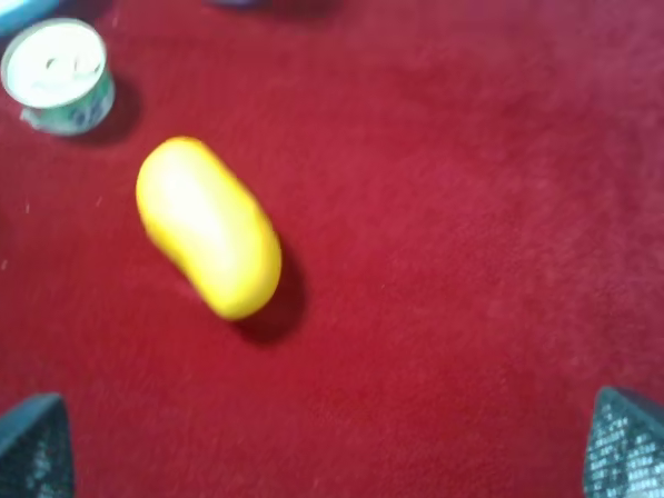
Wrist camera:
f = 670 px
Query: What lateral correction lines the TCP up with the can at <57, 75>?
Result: left 16.3 centimetres
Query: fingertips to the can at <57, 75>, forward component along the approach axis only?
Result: 35.0 centimetres
